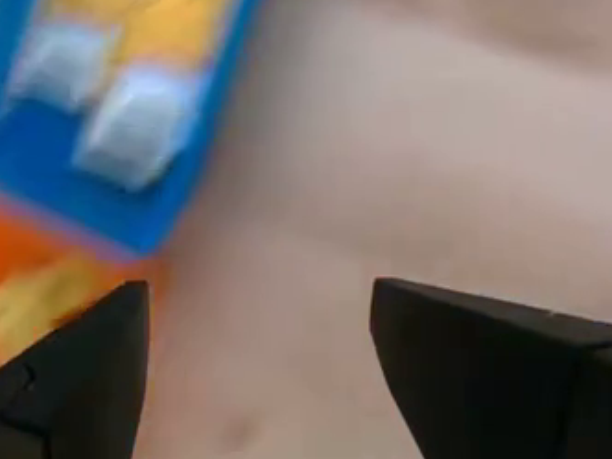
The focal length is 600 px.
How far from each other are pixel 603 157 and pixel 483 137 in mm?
40

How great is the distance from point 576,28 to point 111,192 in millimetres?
183

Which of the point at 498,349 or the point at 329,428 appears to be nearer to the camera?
the point at 498,349

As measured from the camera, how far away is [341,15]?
238 millimetres

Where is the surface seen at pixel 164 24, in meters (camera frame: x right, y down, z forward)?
(-0.053, -0.078, 0.219)

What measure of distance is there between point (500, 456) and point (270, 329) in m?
0.180

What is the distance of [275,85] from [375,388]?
127mm

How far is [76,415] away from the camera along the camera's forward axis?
0.065 meters

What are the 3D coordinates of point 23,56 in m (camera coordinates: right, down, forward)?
(-0.122, -0.075, 0.240)

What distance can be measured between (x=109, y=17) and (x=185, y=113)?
60 mm

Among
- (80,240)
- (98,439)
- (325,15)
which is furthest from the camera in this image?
(325,15)

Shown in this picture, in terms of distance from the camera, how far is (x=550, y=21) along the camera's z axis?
229mm

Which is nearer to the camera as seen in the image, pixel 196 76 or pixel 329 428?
pixel 196 76

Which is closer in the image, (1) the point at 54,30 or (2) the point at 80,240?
(2) the point at 80,240

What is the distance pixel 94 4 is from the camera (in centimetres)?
23.8

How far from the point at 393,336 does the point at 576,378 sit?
3.7 cm

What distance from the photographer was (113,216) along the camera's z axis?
0.207 metres

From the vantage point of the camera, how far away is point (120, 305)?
0.090m

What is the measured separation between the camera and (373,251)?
9.56 inches

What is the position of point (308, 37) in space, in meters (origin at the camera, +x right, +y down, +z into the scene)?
(0.000, -0.077, 0.240)

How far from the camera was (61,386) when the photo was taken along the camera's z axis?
64 millimetres

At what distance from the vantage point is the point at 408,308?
0.311 feet

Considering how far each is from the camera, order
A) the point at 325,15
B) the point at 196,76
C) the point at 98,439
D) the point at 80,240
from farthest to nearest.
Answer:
the point at 325,15 → the point at 196,76 → the point at 80,240 → the point at 98,439
